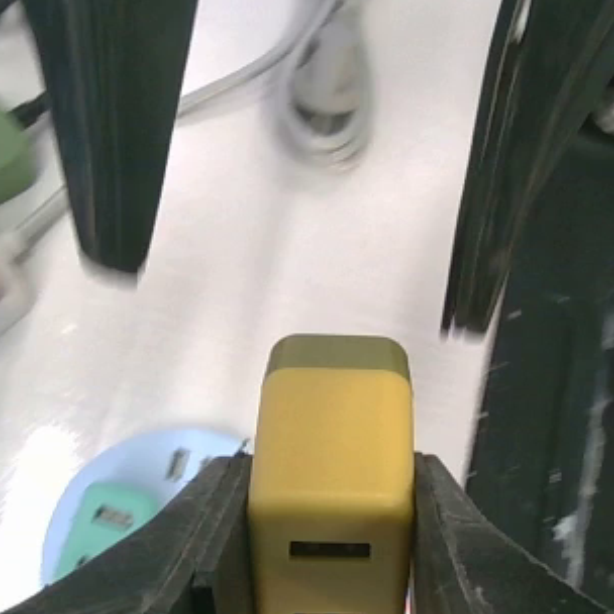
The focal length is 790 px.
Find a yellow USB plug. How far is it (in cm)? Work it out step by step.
Position in the image: (330, 499)
Endpoints: (249, 495), (413, 495)
Apparent span = 413 − 249 = 164 px
Actual span ≈ 2.4 cm
Depth = focal length × actual span ÷ apparent span = 790 × 2.4 ÷ 164 = 11.6 cm
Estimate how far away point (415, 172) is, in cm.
41.2
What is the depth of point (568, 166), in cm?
43.5
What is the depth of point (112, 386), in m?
0.352
